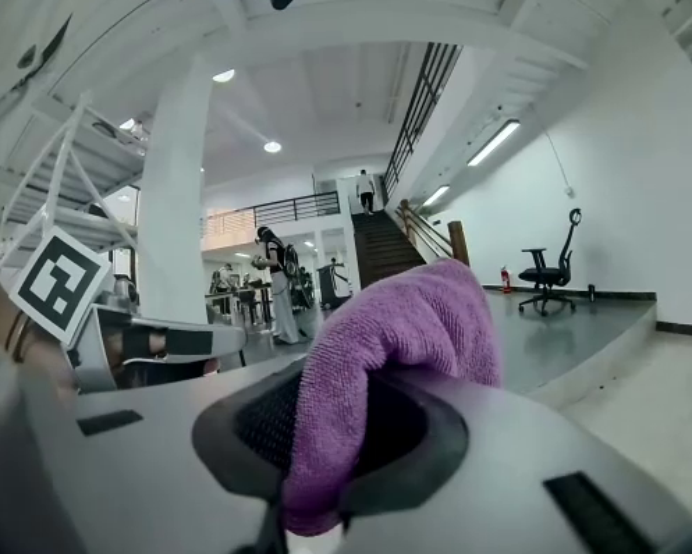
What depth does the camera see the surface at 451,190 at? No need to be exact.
4.41 meters.
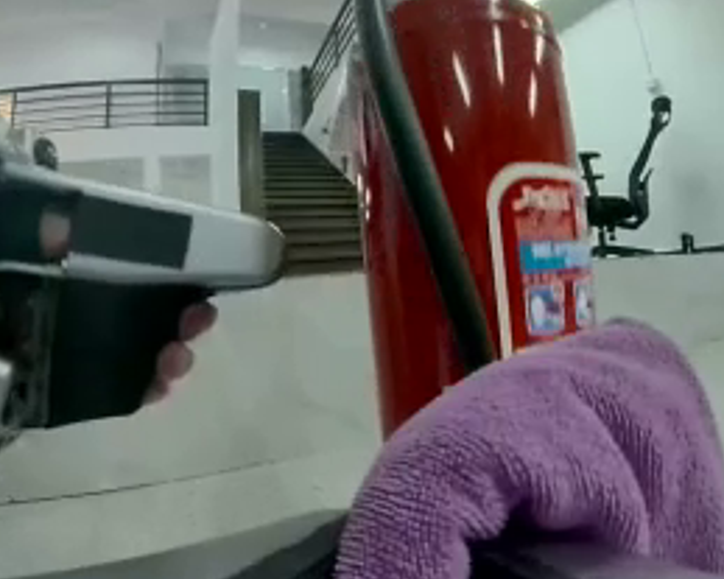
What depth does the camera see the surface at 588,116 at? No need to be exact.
3.01 meters.
